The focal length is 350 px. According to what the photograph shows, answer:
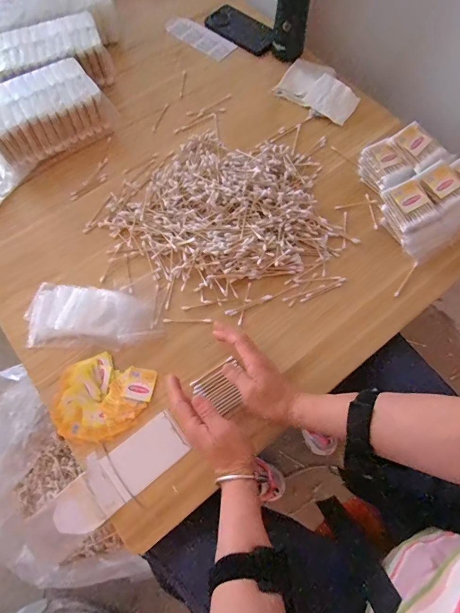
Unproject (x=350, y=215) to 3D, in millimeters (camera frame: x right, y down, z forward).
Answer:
(190, -144, 556)

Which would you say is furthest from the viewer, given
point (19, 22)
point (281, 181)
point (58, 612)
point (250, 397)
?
point (58, 612)

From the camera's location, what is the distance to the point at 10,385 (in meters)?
0.794

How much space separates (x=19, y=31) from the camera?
24.57 inches

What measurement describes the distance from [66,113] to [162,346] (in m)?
0.414

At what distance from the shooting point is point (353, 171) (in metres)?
0.572

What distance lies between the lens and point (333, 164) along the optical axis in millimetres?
587

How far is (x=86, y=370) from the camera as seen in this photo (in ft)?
1.569

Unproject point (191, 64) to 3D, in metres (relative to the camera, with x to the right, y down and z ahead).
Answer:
(-0.074, -0.469, 0.683)

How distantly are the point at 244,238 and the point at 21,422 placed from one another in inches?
25.75

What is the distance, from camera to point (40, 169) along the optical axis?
61.5 cm

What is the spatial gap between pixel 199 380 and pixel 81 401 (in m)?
0.157

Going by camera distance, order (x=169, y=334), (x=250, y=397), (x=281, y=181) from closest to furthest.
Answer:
1. (x=250, y=397)
2. (x=169, y=334)
3. (x=281, y=181)

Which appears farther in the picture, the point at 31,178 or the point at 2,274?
the point at 31,178

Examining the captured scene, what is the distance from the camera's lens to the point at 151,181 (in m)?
0.574

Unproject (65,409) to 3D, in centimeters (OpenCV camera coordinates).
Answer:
(-21.4, 13.5, 46.0)

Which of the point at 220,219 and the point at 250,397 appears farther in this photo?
the point at 220,219

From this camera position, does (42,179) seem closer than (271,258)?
No

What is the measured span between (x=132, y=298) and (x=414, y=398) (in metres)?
0.380

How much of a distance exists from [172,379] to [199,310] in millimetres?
118

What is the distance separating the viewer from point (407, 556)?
35.7 cm

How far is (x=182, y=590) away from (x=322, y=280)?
0.435m

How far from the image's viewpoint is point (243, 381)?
42.0 cm
